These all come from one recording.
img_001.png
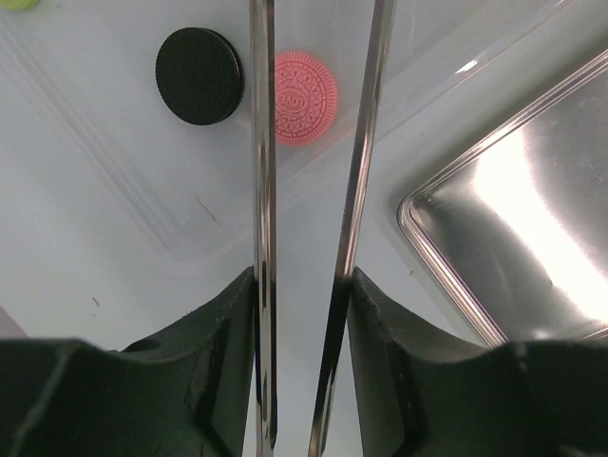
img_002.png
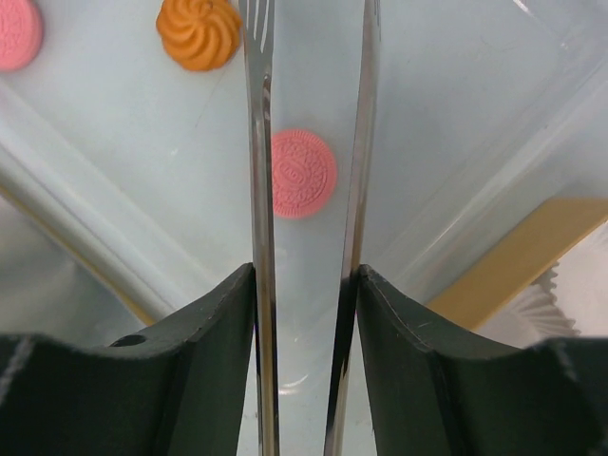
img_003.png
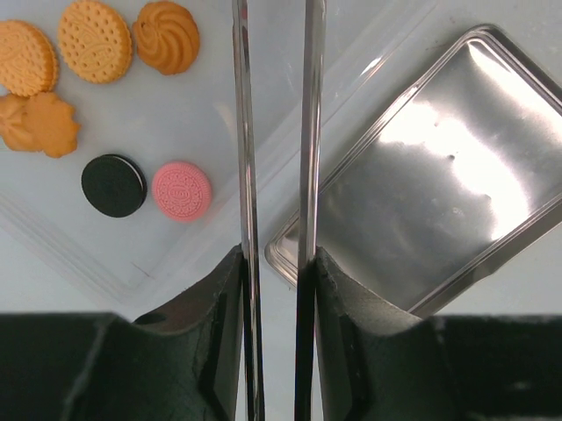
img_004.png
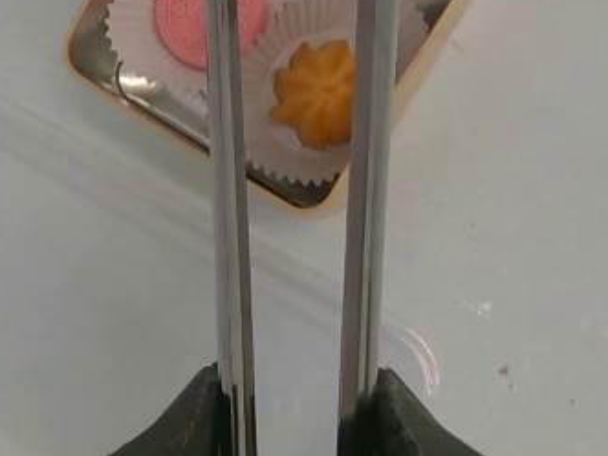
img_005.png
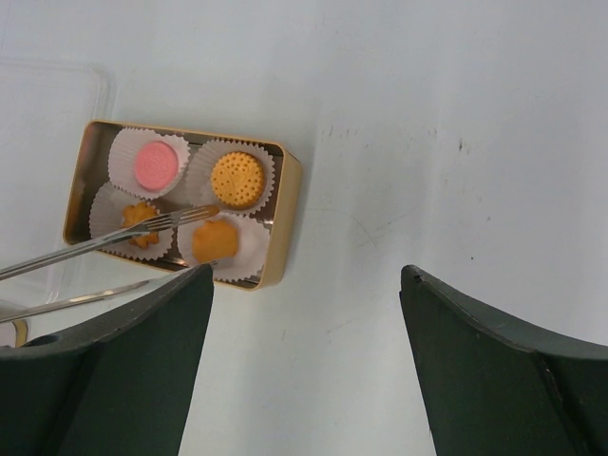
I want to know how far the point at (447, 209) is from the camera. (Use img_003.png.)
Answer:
220 mm
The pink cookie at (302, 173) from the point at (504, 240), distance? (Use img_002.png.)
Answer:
110 mm
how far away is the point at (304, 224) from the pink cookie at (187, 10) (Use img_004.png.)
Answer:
96 mm
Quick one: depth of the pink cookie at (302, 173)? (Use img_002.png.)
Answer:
191 mm
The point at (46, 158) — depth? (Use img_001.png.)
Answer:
253 mm
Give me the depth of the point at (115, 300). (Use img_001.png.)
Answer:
280 mm
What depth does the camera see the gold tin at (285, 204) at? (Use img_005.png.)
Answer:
294 mm
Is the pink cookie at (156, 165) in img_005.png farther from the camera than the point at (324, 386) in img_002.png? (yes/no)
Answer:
Yes
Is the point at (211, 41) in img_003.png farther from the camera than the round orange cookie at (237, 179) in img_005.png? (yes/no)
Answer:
No
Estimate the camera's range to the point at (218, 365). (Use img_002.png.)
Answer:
86 mm
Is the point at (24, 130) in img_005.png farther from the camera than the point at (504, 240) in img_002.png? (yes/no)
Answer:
Yes
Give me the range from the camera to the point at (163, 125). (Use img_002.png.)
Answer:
198 mm
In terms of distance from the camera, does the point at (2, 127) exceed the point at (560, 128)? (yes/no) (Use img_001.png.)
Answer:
Yes
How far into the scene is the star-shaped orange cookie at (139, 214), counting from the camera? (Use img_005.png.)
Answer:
343 mm
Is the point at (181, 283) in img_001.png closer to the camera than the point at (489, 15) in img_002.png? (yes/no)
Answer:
No
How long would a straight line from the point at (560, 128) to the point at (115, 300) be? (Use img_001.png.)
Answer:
297 mm
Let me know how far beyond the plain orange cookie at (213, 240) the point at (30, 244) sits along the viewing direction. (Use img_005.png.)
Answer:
72 mm
